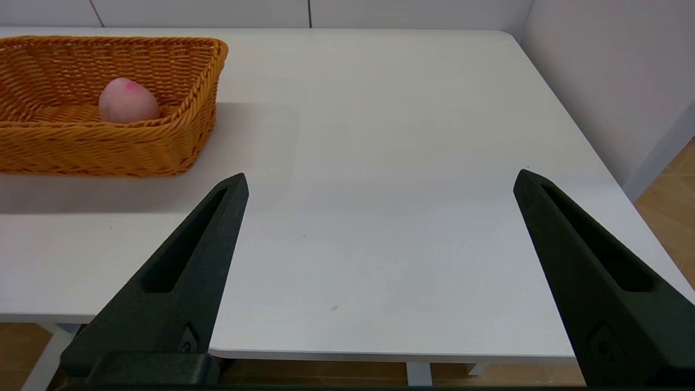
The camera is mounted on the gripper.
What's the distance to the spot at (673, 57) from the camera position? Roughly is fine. 33 cm
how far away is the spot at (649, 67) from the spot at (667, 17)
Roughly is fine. 4 cm
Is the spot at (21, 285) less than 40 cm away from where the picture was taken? yes
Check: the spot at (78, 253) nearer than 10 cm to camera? no
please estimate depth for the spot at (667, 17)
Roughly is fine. 34 cm
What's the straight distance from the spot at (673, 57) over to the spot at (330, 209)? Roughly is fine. 35 cm
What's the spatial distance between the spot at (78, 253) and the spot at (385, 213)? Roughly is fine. 27 cm
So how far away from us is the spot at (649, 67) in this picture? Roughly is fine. 35 cm
